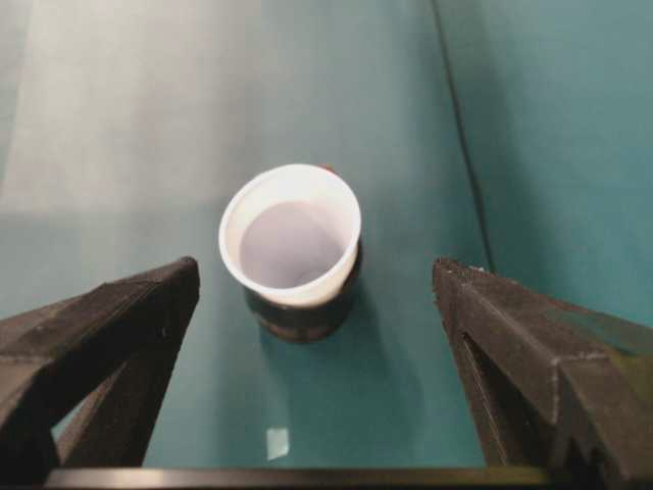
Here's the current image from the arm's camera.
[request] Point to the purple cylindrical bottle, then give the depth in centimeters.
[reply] I can't tell, because I don't see any purple cylindrical bottle.
